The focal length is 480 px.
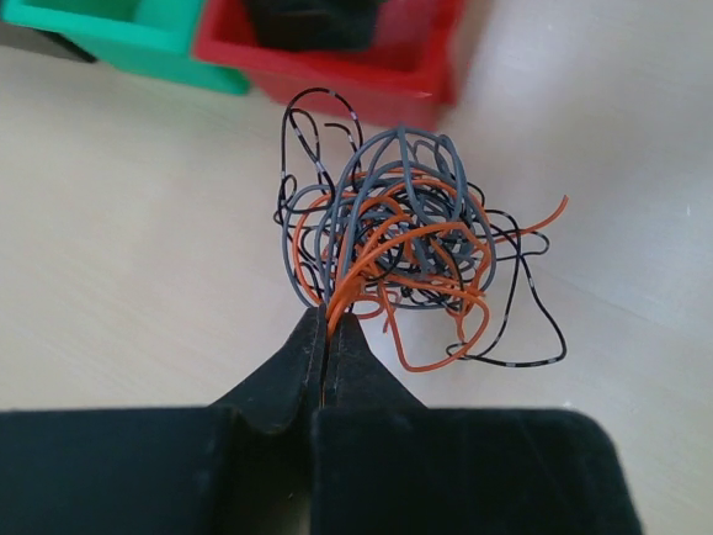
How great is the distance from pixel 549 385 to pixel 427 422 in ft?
0.80

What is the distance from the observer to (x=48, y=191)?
0.33 meters

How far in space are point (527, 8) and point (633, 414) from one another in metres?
0.23

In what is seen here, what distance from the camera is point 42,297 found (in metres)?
0.33

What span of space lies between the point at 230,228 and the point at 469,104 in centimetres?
15.9

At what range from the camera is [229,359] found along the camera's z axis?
293mm

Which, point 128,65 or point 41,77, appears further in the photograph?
point 41,77

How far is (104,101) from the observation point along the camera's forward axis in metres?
0.33

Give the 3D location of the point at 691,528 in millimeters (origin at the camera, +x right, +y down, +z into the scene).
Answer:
(163, 127, 234)

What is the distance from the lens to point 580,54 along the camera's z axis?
0.850 feet

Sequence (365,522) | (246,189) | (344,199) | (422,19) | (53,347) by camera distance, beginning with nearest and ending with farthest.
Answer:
(365,522)
(344,199)
(422,19)
(246,189)
(53,347)

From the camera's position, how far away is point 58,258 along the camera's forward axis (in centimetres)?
32.5

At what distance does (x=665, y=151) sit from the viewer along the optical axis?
247 mm

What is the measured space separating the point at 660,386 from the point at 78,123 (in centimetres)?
39.0

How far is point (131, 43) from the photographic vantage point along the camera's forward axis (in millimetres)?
242

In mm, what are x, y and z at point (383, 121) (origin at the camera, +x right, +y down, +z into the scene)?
(15, -81, 268)

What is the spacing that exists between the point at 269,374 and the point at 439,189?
0.10 metres

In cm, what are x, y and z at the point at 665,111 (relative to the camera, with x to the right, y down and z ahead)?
(16.0, -8.1, 24.8)

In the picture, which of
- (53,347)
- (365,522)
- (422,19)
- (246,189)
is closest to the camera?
(365,522)

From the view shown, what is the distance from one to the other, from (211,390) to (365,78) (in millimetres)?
201

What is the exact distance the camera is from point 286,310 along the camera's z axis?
0.29 metres

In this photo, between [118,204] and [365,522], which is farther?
[118,204]
